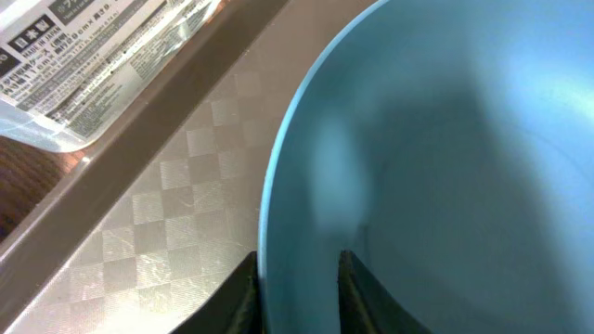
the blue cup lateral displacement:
Right: 2 inches
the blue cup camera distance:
5 inches
